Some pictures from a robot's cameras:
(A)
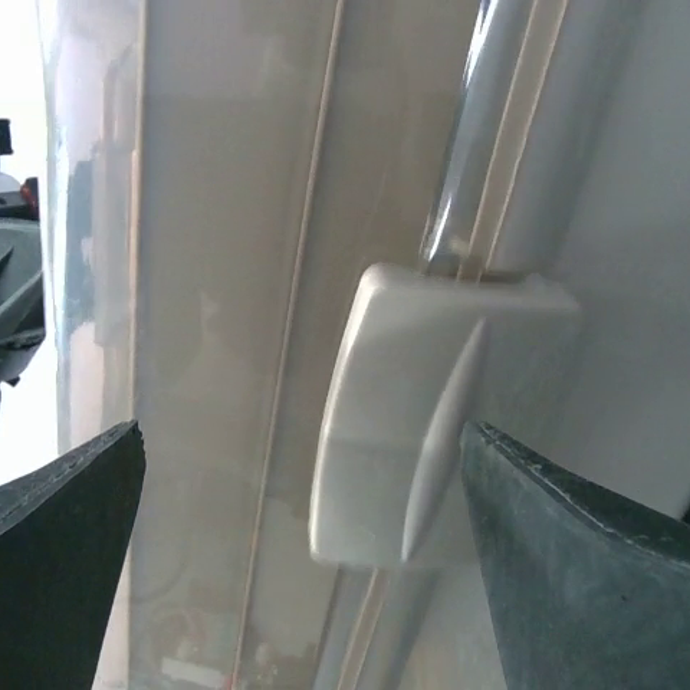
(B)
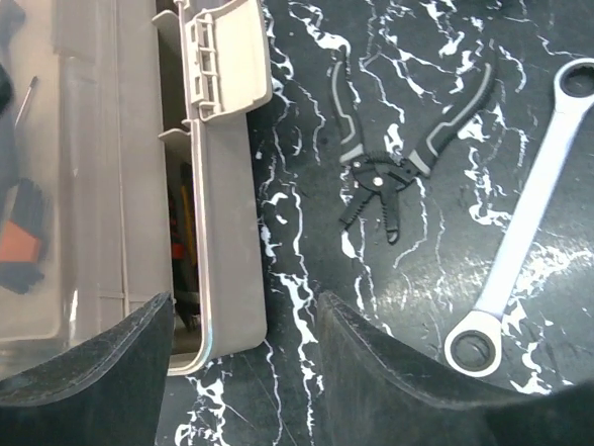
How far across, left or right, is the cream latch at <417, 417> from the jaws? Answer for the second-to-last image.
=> Roughly 1.1 inches to the right.
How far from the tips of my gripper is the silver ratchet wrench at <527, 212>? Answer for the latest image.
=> About 9.9 inches straight-line.
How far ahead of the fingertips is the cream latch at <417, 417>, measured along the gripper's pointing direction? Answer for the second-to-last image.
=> 0.2 inches ahead.
